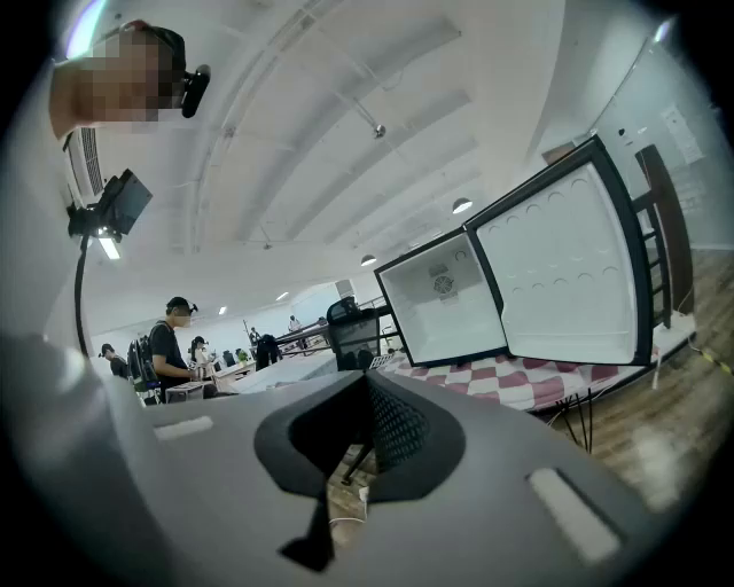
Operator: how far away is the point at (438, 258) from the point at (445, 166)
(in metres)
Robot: 4.28 m
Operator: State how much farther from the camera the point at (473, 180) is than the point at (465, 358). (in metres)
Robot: 3.31 m
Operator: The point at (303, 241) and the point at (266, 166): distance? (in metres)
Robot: 2.56 m
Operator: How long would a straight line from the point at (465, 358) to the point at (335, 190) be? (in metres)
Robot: 4.00 m
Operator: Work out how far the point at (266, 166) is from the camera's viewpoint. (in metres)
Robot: 2.36 m
